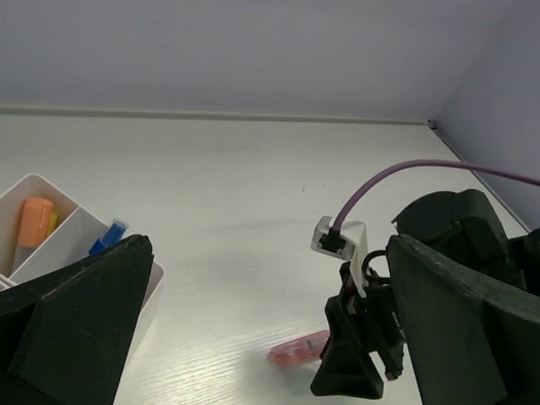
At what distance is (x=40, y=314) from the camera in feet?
0.28

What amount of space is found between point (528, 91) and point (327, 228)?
28.09 inches

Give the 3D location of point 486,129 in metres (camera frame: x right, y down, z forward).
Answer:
(0.503, -0.171, 0.913)

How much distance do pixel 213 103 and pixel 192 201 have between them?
261 mm

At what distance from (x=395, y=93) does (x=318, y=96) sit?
8.00 inches

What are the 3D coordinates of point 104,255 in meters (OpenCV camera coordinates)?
(-0.049, 0.016, 0.120)

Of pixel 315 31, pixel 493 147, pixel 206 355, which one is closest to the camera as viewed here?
pixel 206 355

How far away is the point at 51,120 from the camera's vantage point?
0.61 meters

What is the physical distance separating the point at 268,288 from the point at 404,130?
58.2cm

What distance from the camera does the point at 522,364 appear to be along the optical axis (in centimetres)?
6.6

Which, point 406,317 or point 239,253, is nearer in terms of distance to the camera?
point 406,317

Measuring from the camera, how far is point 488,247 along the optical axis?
0.967 feet

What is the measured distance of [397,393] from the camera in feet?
1.53

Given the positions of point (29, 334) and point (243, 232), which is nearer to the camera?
point (29, 334)

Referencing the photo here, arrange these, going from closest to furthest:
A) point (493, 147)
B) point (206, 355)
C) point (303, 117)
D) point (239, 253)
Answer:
point (206, 355) < point (239, 253) < point (303, 117) < point (493, 147)

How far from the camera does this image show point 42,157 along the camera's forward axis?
1.825 ft

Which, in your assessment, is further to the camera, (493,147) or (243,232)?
(493,147)

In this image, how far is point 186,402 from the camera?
0.40 m

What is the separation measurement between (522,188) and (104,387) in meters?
0.94

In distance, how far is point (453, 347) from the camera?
0.09m

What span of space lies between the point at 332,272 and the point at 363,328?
0.21 meters

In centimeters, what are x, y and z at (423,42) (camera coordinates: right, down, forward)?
(32.3, -33.6, 82.8)

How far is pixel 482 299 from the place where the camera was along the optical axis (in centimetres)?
8.2
